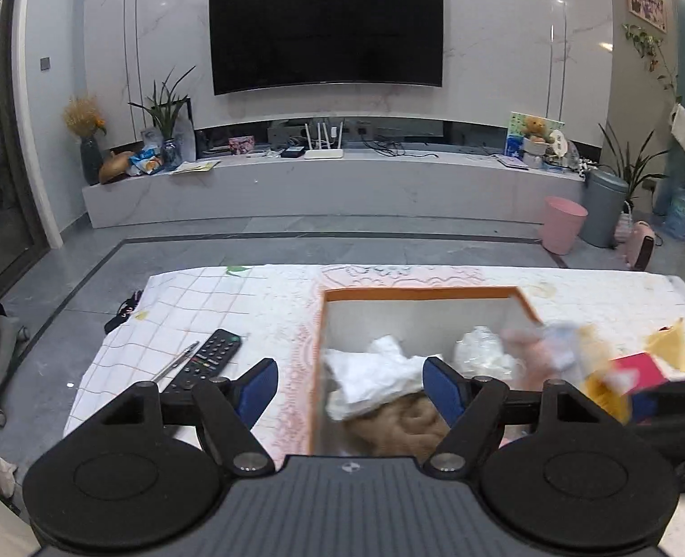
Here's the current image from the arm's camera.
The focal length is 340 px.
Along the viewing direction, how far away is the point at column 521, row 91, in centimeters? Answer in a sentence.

Measured from the camera, the point at column 521, row 91 is 143.4 centimeters away.

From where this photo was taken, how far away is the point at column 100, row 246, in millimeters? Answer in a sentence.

In this image, the depth of the point at column 100, row 246 is roughly 1553 millimeters.

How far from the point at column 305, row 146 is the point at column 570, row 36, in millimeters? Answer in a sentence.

The distance from the point at column 570, row 36 to the point at column 305, row 146 is 1693 millimeters.

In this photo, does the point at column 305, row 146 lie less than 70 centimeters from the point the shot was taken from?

No.

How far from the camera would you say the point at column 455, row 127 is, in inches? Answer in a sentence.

Along the camera's viewing axis, the point at column 455, row 127 is 64.0 inches out.

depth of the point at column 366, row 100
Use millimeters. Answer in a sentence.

Relative to the camera, the point at column 366, row 100 sits at a depth of 1561 millimeters.

